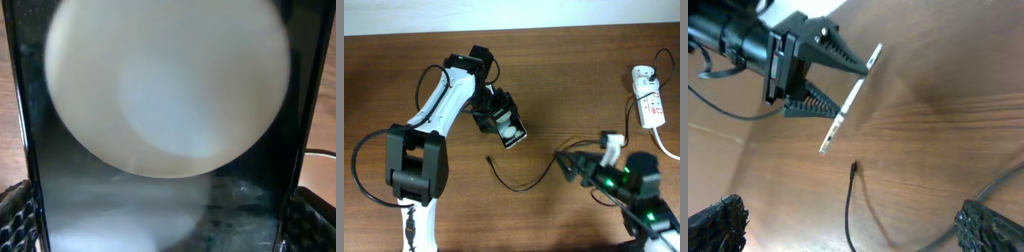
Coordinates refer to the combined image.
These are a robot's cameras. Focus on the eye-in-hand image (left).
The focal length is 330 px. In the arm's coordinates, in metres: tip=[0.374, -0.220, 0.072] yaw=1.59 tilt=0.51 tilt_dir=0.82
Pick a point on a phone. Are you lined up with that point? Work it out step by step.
Phone: pixel (168, 64)
Going straight down, the gripper lands at: (164, 203)
Offset right in the picture ≈ 0.006 m
Offset up in the picture ≈ 0.041 m
Picture right, in the arm's axes = (cos(yaw), sin(yaw)) = (cos(1.59), sin(1.59)) = (-0.019, 1.000)
Picture up, in the arm's axes = (-sin(yaw), cos(yaw)) = (-1.000, -0.019)
Move = offset right × picture right + offset up × picture up = 0.006 × (-0.019, 1.000) + 0.041 × (-1.000, -0.019) = (-0.041, 0.005) m
New position = tip + move = (0.374, -0.220) + (-0.041, 0.005) = (0.333, -0.215) m
Distance to move = √((-0.041)² + 0.005²) = 0.041 m
Lined up (within 0.02 m)? 0.041 ≥ 0.02, so no
